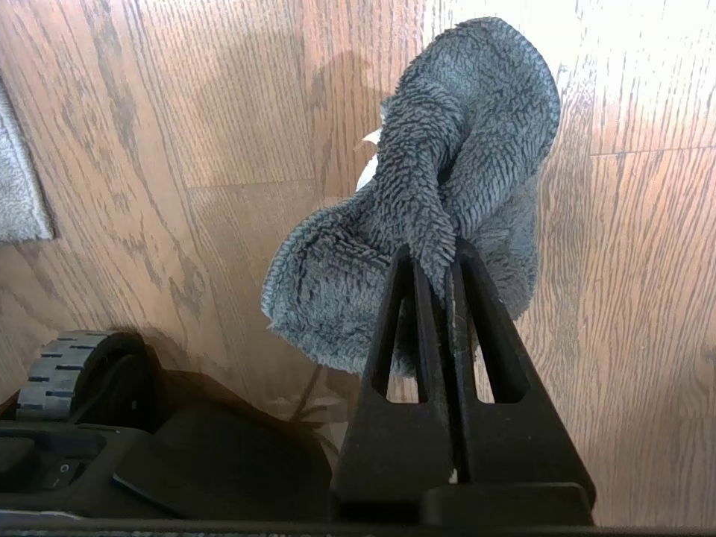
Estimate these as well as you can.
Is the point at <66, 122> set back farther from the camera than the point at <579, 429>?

Nope.

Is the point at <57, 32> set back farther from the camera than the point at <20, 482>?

Yep.

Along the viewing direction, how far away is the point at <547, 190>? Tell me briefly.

44.3 centimeters from the camera.

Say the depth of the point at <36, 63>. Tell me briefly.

Somewhere near 44.8 centimeters.

